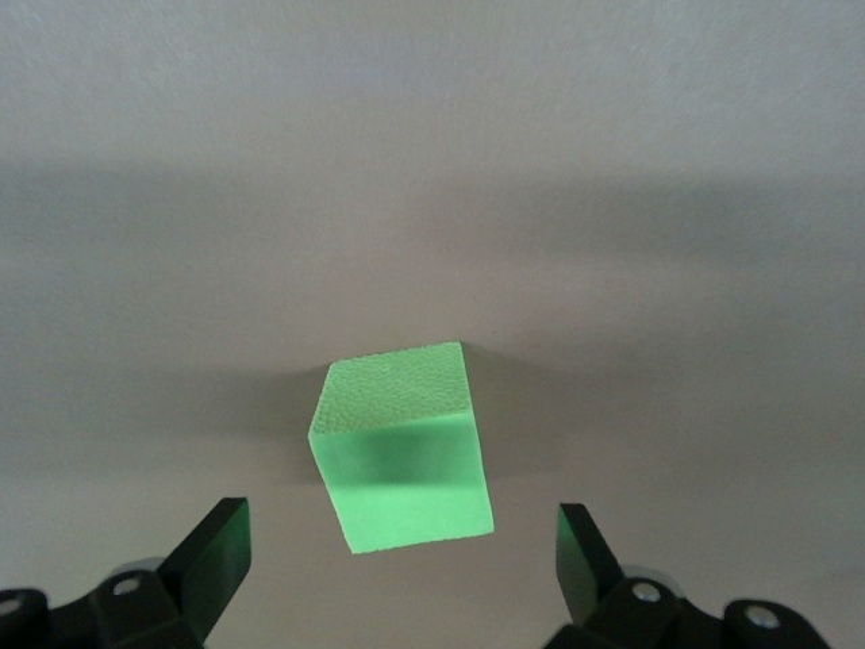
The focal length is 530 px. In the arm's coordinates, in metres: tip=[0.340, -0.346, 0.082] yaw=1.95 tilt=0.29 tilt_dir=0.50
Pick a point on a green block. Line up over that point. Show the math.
Green block: at (395, 445)
Going straight down, the gripper lands at: (405, 467)
Error right in the picture ≈ -0.003 m
Error up in the picture ≈ 0.010 m
Picture right, in the arm's axes = (cos(yaw), sin(yaw)) = (cos(1.95), sin(1.95)) = (-0.370, 0.929)
Picture up, in the arm's axes = (-sin(yaw), cos(yaw)) = (-0.929, -0.370)
Move = error right * picture right + error up * picture up = -0.003 * (-0.370, 0.929) + 0.010 * (-0.929, -0.370) = (-0.008, -0.006) m
New position = tip + move = (0.340, -0.346) + (-0.008, -0.006) = (0.332, -0.352) m
Length of the move = sqrt((-0.008)^2 + (-0.006)^2) = 0.010 m
Lined up before moving (within 0.02 m)? 0.010 < 0.02, so yes
